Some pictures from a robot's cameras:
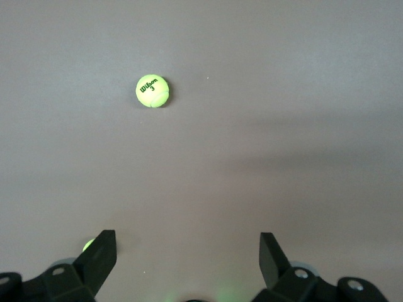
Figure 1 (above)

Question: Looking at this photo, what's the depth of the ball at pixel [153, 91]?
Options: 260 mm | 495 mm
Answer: 495 mm

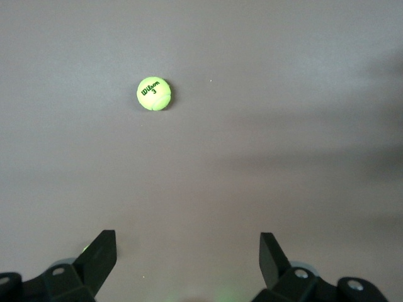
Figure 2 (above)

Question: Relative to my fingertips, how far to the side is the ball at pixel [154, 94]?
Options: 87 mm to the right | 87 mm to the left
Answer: 87 mm to the left

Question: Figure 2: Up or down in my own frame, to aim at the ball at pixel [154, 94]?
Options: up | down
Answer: up

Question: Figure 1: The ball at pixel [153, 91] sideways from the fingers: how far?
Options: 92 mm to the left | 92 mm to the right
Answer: 92 mm to the left

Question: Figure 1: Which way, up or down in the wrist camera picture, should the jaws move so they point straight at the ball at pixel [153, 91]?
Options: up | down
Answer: up

